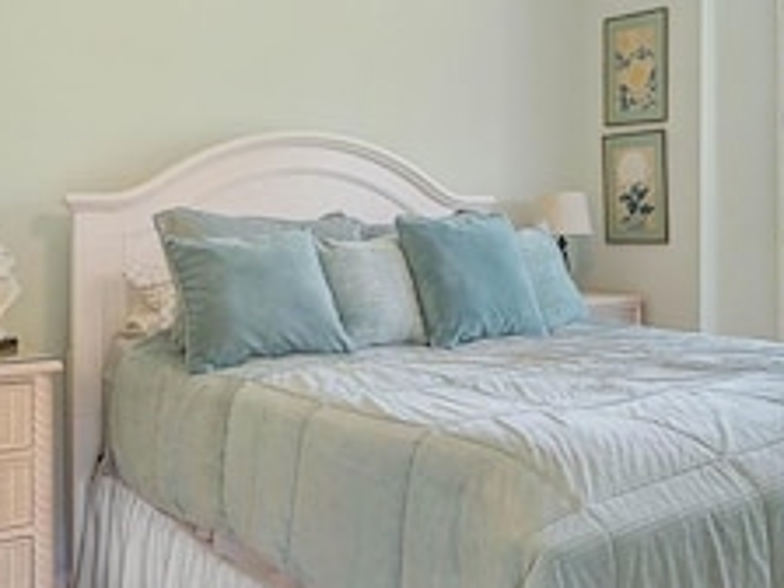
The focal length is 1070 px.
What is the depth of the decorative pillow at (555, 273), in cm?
360.7
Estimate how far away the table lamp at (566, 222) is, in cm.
450.4
